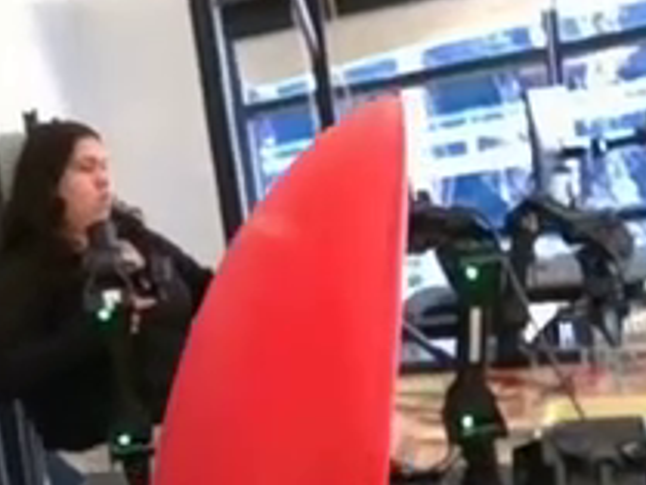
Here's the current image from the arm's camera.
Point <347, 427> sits 2.8 in from the camera.
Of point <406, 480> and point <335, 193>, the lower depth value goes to point <335, 193>.
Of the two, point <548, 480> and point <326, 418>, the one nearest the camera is point <326, 418>.
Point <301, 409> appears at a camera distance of 2.9 in.
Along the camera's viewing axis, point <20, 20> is 155.0 in out.
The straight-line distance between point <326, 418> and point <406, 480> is 70.9 in.
